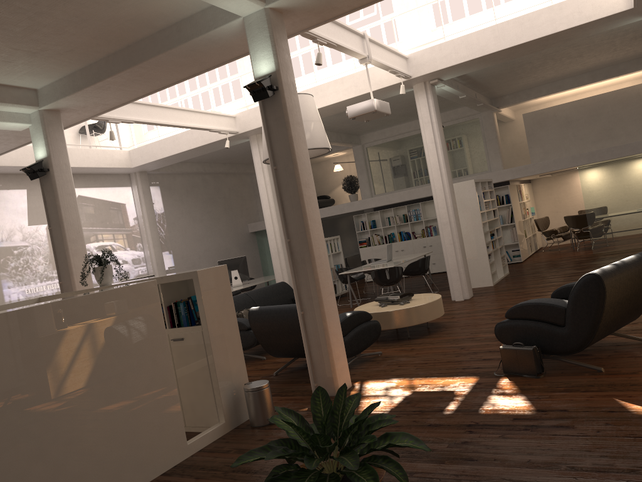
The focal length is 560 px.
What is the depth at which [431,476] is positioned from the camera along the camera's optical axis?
4.46 meters

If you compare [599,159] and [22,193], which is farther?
[599,159]

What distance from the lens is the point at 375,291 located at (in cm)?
1725

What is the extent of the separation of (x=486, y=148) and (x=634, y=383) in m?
13.6

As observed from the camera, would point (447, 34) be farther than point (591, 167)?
No

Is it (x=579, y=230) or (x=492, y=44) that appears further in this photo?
(x=579, y=230)

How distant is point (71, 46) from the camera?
7.88 meters

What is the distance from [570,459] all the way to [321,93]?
33.7ft

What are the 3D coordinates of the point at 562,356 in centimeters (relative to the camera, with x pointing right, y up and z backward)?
(303, -145, -697)

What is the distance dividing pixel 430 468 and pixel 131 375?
293cm

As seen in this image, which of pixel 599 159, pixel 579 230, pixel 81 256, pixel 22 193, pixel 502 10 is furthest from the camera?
pixel 579 230

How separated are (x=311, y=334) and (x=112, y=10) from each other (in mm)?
4830

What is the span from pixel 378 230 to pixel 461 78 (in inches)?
284

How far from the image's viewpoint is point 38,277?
14325mm

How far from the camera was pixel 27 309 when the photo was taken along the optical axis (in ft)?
15.2

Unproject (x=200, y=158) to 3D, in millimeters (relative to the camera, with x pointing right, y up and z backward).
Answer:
(-4083, 2804, -18909)

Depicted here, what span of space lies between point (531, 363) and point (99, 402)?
465cm

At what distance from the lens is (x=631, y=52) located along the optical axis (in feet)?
49.0

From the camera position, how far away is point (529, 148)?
59.3ft

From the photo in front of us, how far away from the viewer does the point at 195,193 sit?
65.2 ft

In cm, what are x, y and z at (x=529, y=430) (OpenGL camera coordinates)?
(186, -169, -497)

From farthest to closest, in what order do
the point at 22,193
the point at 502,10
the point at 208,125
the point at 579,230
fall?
the point at 579,230
the point at 22,193
the point at 208,125
the point at 502,10

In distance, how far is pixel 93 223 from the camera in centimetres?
1600
